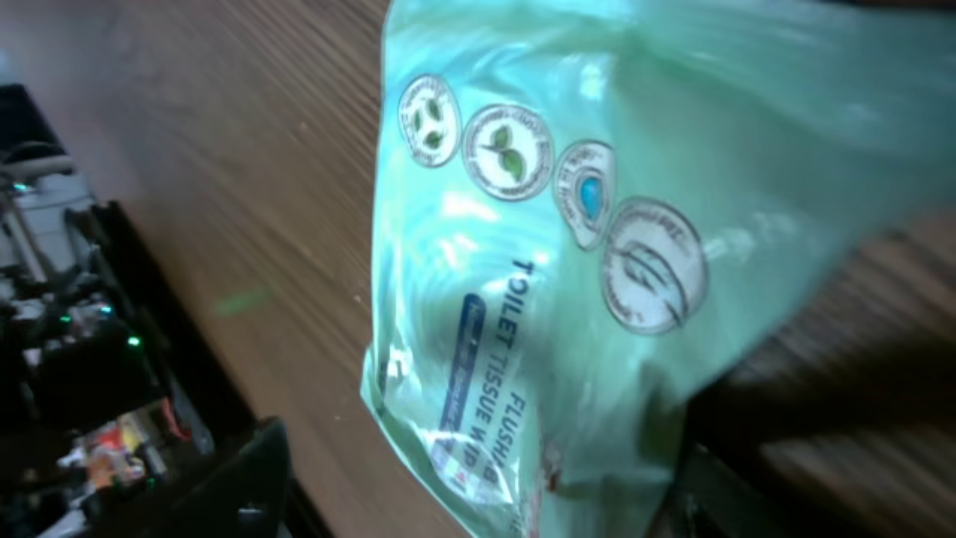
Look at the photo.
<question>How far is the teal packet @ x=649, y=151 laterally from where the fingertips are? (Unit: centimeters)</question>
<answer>right 2.7 centimeters</answer>
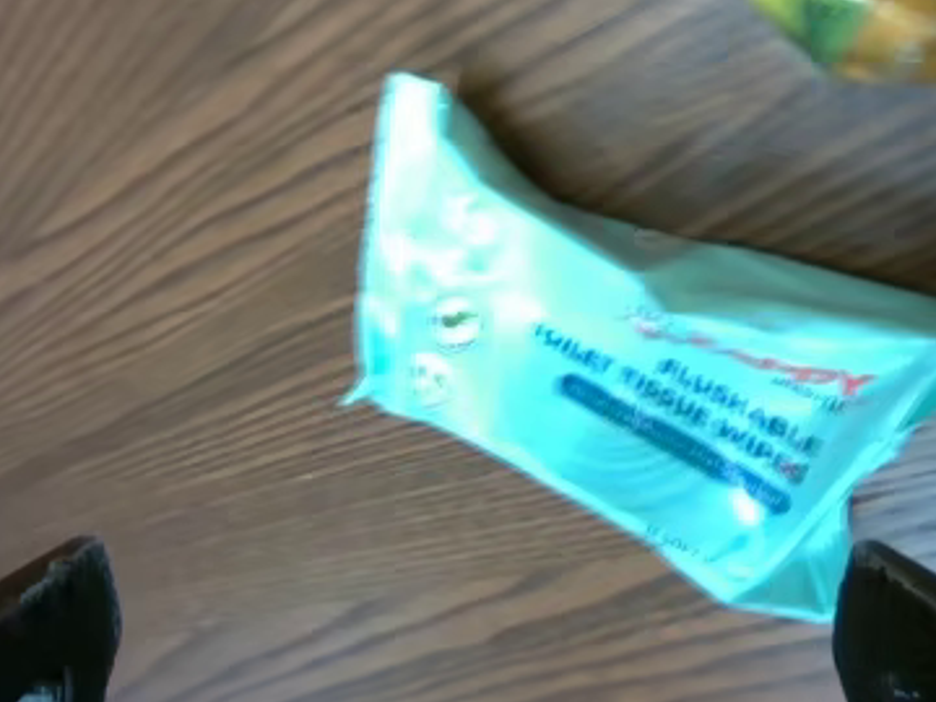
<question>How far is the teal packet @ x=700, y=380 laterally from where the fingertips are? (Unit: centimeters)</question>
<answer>right 4.4 centimeters</answer>
